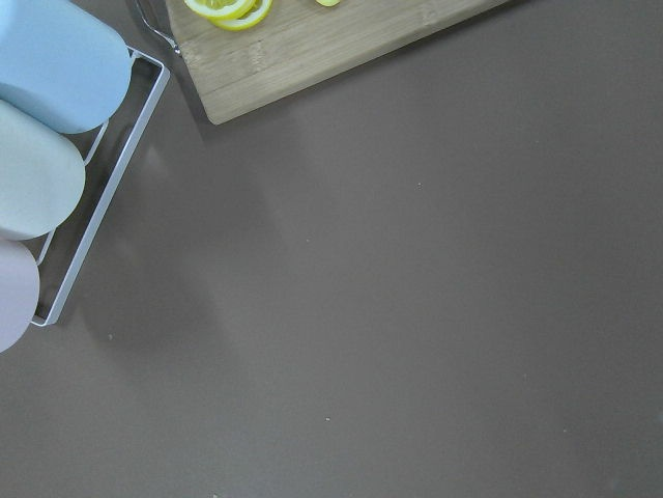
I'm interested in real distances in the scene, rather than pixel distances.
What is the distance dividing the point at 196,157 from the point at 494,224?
246mm

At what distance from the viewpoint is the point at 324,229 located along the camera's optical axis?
1.271 ft

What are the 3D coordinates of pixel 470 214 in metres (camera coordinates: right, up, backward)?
(0.111, 0.029, -0.385)

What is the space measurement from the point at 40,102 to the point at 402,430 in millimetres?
338

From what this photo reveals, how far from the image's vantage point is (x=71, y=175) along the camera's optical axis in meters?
0.301

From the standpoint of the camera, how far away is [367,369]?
15.23 inches

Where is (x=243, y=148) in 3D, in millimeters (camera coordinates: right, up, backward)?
(-71, 83, -389)

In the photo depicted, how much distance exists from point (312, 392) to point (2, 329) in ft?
0.716

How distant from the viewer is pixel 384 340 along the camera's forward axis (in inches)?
15.21

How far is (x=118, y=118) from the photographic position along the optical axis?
1.271 ft

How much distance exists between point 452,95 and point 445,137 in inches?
1.32

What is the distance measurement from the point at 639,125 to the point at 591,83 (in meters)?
0.051

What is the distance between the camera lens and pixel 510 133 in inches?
15.13

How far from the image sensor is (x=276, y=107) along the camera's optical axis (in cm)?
38.9

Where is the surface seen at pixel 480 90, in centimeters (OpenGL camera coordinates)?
(11.9, 12.8, -38.5)

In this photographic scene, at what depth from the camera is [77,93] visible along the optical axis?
0.280 m

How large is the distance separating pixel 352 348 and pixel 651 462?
0.838ft

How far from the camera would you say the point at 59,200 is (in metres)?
0.296
